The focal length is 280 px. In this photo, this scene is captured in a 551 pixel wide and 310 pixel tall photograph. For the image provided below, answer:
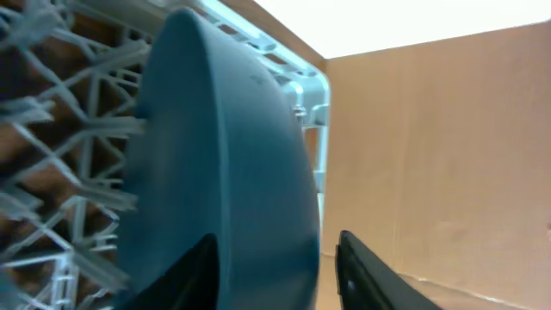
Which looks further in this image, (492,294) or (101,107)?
(492,294)

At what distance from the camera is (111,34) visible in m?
0.242

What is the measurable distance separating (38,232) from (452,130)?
20.98 inches

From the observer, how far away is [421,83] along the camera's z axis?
0.484 metres

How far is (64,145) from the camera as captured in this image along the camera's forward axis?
219mm

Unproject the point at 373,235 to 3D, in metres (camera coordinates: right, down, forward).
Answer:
(0.182, 0.148, 0.505)

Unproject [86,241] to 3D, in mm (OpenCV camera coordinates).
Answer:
(-156, 74, 232)

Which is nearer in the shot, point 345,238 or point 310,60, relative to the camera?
point 345,238

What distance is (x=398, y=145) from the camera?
496 mm

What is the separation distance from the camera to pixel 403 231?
1.561 ft

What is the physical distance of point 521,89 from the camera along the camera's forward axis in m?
0.401

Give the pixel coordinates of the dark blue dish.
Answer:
[223,172]

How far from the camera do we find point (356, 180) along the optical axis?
0.533 meters

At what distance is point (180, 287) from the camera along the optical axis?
6.5 cm

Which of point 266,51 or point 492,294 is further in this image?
point 492,294

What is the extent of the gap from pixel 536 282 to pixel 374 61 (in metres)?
0.418

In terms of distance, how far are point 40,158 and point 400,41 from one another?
0.540 metres

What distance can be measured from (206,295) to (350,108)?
0.524m
